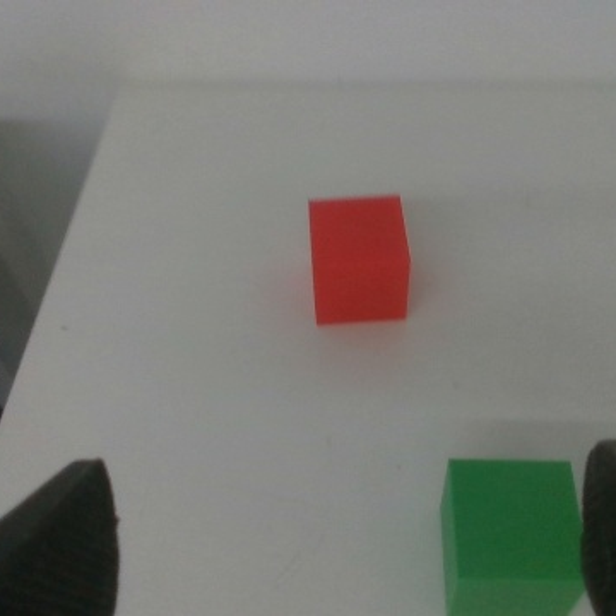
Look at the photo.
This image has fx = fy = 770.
If a zoomed-in crop is centered on the green cube seen at [512, 524] and I want it on the red cube seen at [356, 223] instead, which way do I slide the crop, left or right?

Left.

After rotating the photo 90 degrees clockwise, is the green cube seen at [512, 524] lower or higher than the red cube seen at [356, 223]?

Lower.

